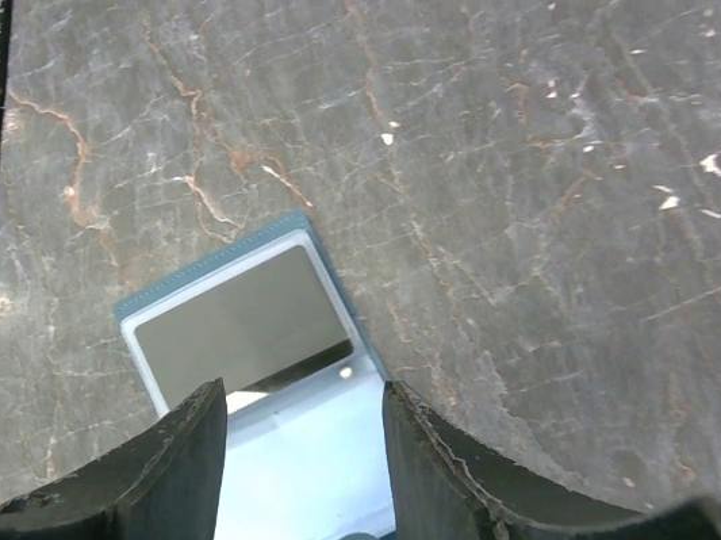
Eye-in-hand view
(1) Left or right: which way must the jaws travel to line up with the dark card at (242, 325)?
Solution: left
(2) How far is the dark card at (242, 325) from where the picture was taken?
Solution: 25.7 cm
